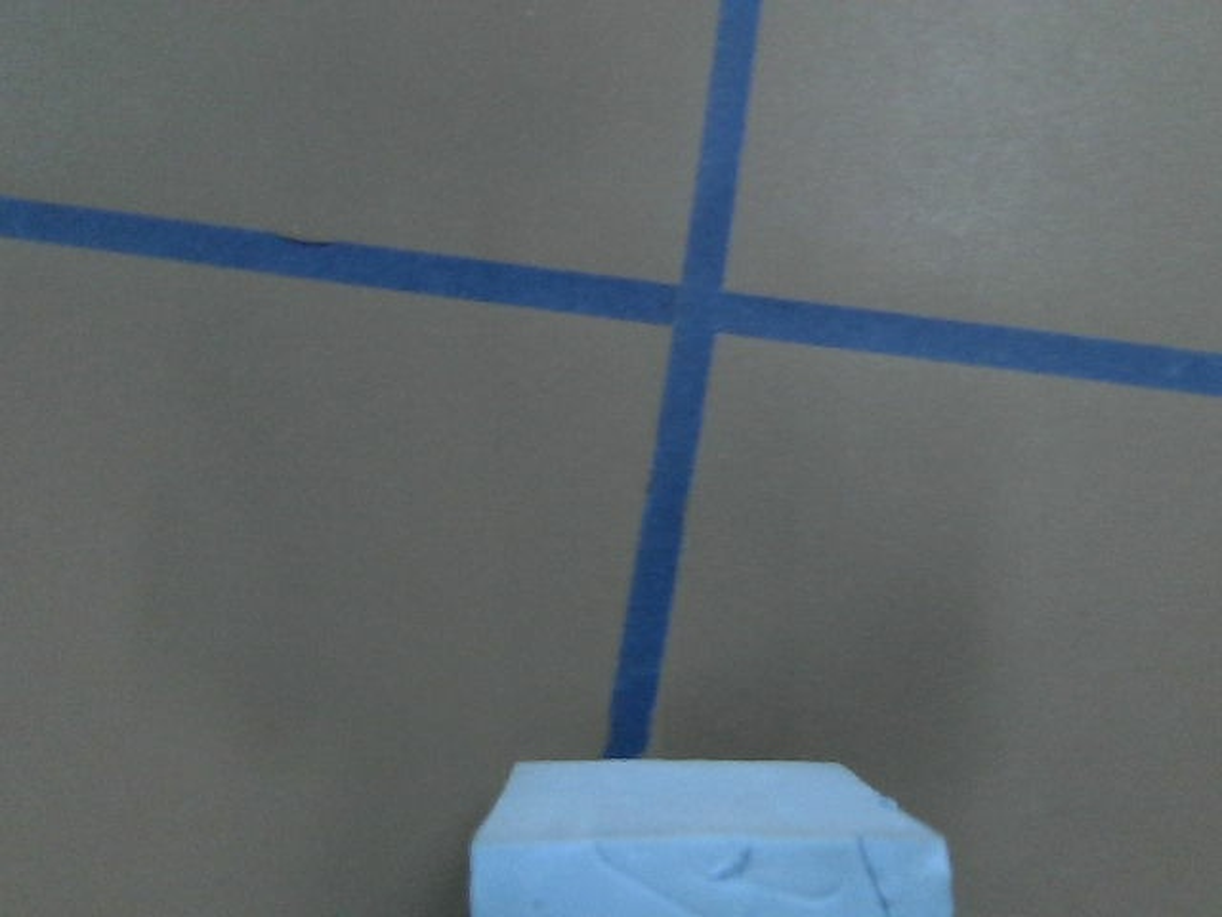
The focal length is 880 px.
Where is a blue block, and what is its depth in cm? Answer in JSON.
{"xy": [583, 839], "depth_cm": 12.0}
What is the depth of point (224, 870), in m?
0.192
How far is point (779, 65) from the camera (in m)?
0.205
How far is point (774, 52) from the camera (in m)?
0.205
